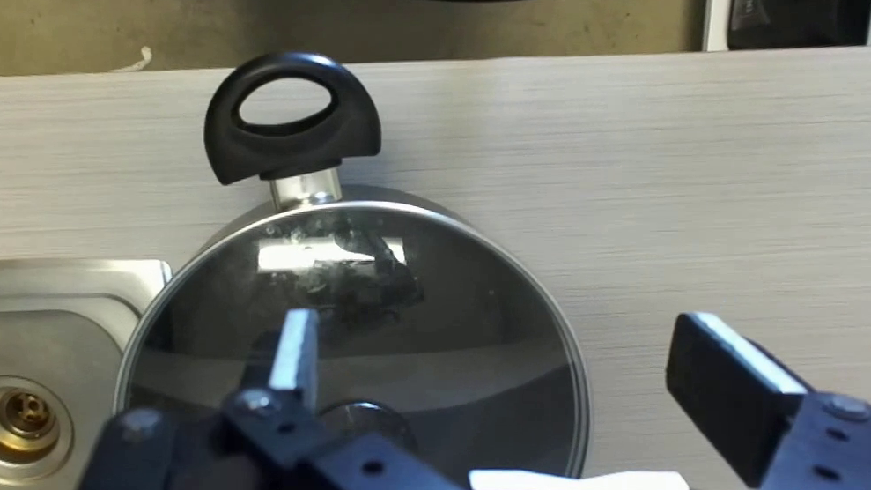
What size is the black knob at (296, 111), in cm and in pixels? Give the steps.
Physical span ≈ 7.7 cm
Edge pixels: (204, 130), (370, 97)
Span in the image = √((370 - 204)² + (130 - 97)²) = 169 px
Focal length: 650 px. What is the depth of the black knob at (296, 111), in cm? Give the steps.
Distance from the camera = focal length · physical span / span in the image = 650 · 7.7 / 169 = 29.6 cm
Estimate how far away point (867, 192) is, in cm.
42.6
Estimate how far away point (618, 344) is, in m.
0.449
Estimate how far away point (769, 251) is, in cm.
43.4
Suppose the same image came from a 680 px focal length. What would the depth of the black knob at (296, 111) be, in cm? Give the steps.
Distance from the camera = focal length · physical span / span in the image = 680 · 7.7 / 169 = 31.0 cm
